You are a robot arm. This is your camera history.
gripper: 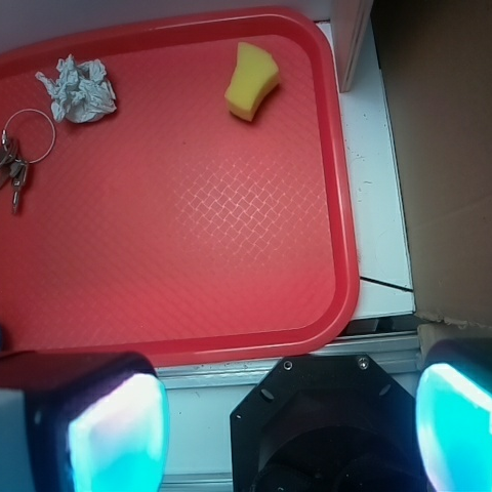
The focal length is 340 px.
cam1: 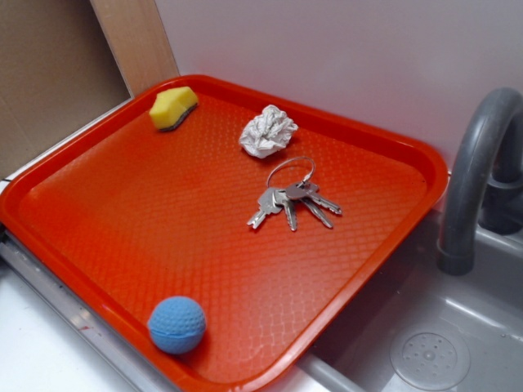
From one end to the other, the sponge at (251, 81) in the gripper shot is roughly 2.3 in.
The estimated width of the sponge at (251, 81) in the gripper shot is 1.4 in.
